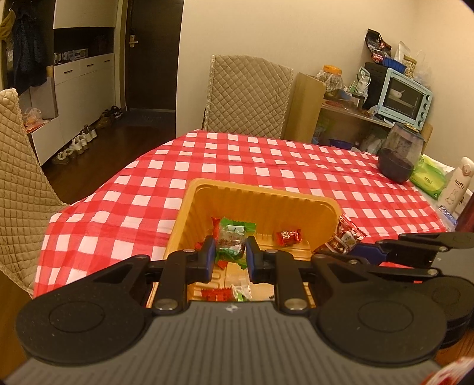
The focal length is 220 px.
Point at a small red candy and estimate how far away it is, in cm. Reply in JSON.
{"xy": [288, 237], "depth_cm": 29.4}
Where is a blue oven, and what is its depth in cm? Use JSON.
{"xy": [404, 96], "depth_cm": 95.9}
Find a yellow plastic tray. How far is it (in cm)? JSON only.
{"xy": [261, 195], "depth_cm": 29.5}
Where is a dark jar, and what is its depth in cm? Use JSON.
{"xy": [398, 158], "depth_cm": 48.5}
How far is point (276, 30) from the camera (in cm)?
103.9
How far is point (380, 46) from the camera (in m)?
0.974
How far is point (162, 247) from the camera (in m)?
0.274
